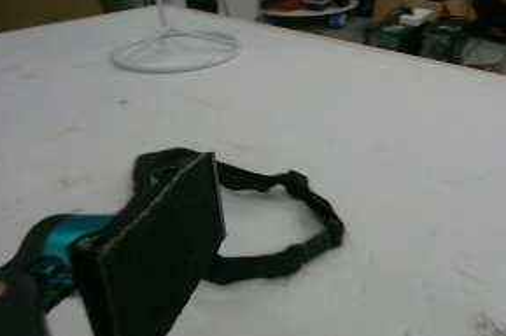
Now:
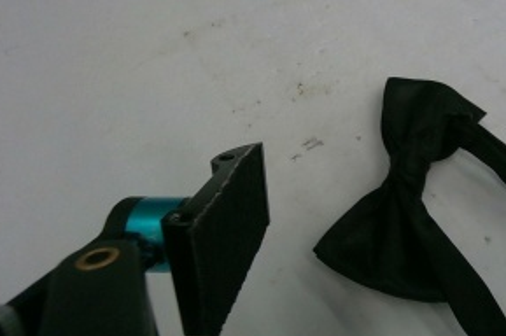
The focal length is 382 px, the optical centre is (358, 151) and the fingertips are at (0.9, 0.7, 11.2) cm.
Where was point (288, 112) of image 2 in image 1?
[50, 200]
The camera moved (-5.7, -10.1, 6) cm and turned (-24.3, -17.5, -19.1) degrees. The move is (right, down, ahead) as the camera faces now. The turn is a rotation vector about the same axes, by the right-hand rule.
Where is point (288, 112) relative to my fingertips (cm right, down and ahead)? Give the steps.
Same point in image 1: (50, 200)
Lens distortion: small
With the camera's turn undone = (50, 200) rotated by (24.3, 17.5, 19.1) degrees = (218, -37)
Disparity in y = -37 − 112 = -149 px
Pixels from centre = -37 − 151 = -188 px
Depth = (focal length × move down − pixels from centre × move ahead) / disparity = (382 × (-10.1) − (-188) × 6) / (-149) = (-3858.2 − (-1128)) / (-149) = -2730.2 / (-149) = 18.3 cm
Right of the camera = (x − centre x) × depth / focal length = (288 − 358) × 18.3 / 382 = -3.4 cm
Down from the camera = (y − centre y) × depth / focal length = (112 − 151) × 18.3 / 382 = -1.9 cm
From the fingertips = (right, down, depth) − fingertips = (-3.4, -1.9, 18.3) − (0.9, 0.7, 11.2) = (-4.3, -2.6, 7.1) cm
Between the fingers? no
